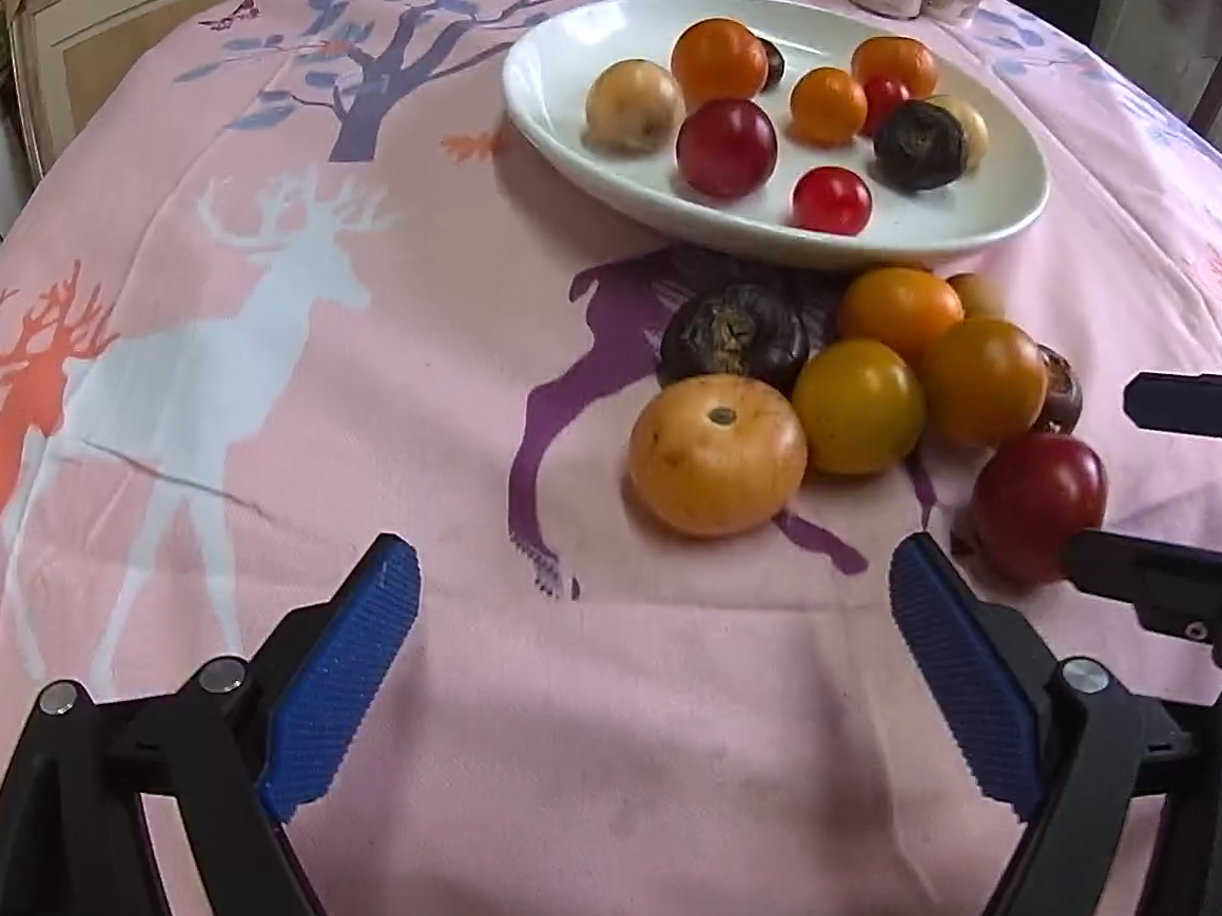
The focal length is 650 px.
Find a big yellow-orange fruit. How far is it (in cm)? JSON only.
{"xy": [716, 455], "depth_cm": 14.7}
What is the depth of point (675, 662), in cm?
14.1
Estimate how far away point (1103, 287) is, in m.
0.248
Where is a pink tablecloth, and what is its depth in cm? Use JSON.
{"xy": [345, 413], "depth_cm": 17.7}
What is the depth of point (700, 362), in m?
0.182
